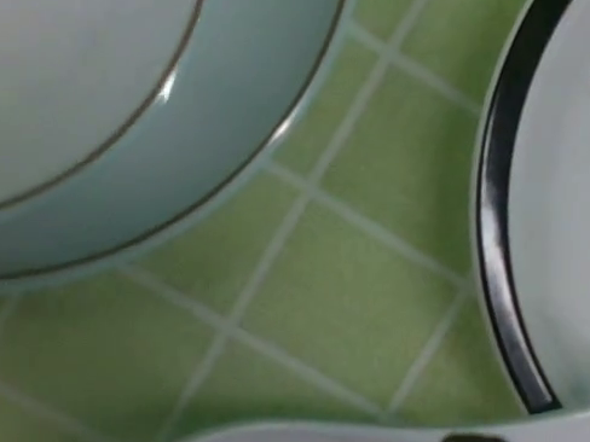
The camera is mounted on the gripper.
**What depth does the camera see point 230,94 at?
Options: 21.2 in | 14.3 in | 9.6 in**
9.6 in

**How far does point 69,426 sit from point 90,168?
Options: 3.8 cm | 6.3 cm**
6.3 cm

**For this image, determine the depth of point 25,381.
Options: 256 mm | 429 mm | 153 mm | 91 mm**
256 mm

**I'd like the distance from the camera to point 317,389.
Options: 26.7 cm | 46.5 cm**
26.7 cm

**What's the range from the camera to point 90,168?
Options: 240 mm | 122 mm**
240 mm

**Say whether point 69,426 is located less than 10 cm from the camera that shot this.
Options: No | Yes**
No

